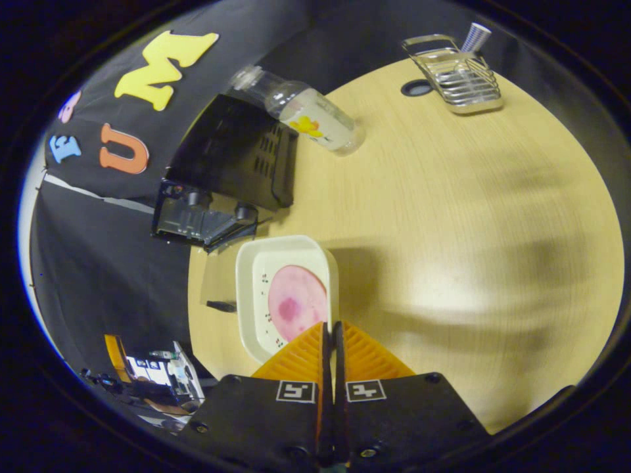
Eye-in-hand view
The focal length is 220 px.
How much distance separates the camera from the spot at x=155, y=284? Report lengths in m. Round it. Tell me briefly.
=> Measured from the camera, the spot at x=155, y=284 is 0.94 m away.
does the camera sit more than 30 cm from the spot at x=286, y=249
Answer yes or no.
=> No
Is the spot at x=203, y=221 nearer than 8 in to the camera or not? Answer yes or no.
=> No
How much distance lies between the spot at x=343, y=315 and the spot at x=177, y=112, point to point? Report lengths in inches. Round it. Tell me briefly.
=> The distance separating the spot at x=343, y=315 and the spot at x=177, y=112 is roughly 27 in.
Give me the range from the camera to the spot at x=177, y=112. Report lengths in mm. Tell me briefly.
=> The z-distance from the camera to the spot at x=177, y=112 is 392 mm.
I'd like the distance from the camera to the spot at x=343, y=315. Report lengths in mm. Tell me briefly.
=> In camera coordinates, the spot at x=343, y=315 has a depth of 213 mm.
